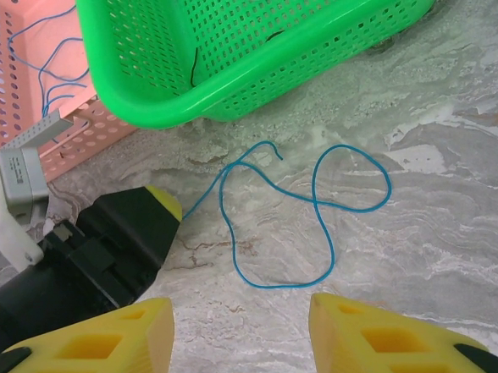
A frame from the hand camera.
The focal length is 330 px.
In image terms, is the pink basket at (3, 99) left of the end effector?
Yes.
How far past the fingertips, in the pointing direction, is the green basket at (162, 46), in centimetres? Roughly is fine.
24 cm.
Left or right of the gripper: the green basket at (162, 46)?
Left.
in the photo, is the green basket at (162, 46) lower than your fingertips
No.
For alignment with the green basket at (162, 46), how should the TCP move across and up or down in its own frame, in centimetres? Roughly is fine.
Left 7 cm, then up 6 cm.
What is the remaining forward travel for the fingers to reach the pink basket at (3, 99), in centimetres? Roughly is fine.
32 cm.
